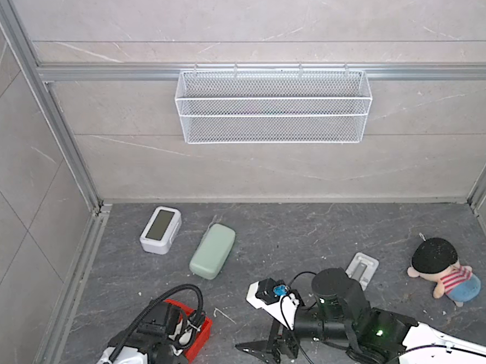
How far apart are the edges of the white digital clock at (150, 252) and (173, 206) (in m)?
0.147
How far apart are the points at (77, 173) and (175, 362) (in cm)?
66.1
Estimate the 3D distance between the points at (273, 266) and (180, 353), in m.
0.371
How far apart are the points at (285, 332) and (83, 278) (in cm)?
69.1
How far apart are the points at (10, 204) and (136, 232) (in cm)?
34.5
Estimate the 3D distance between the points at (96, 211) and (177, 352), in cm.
66.8
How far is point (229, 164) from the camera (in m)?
1.171
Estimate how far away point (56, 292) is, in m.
1.079
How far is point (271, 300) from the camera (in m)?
0.607
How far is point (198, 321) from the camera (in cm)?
81.0
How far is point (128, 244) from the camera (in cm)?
112.9
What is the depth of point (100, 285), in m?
1.051
